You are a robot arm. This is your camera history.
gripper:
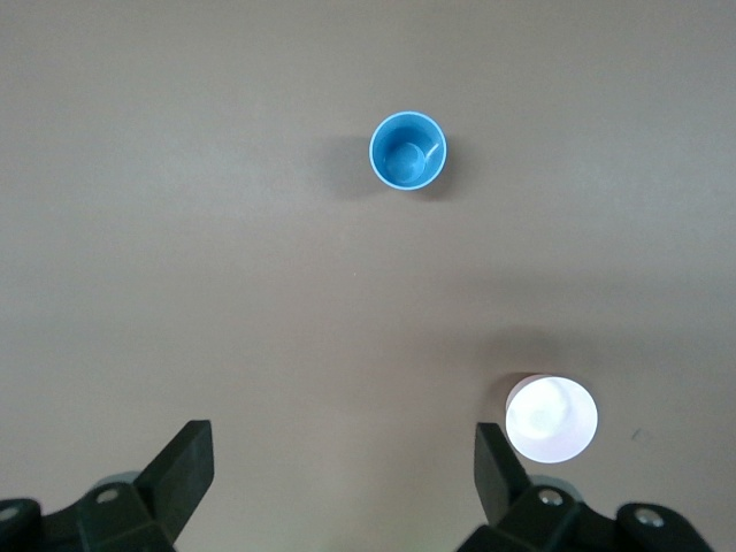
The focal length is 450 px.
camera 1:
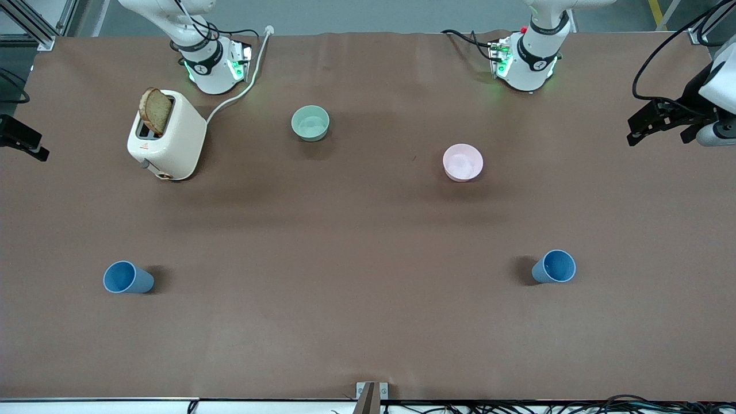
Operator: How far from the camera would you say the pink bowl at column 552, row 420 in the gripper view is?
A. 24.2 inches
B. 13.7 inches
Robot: A
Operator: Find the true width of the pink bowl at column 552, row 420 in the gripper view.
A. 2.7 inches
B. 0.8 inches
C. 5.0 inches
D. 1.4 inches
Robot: C
